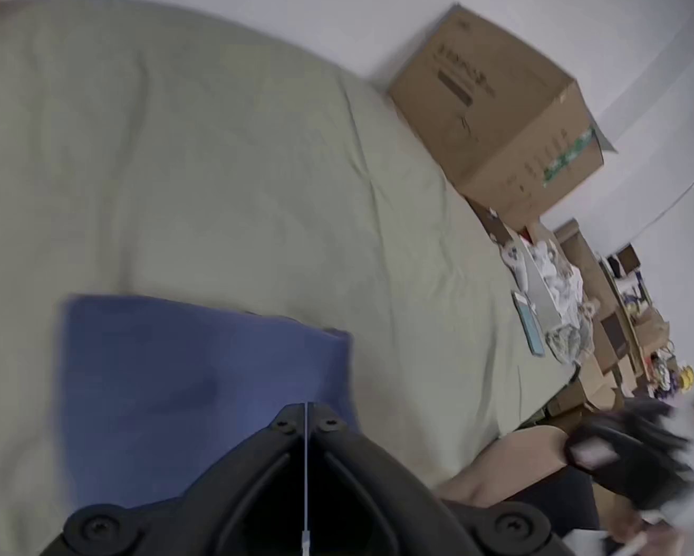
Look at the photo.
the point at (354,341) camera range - 300 mm.
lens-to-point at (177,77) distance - 361 mm.
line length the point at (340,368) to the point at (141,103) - 412 mm.
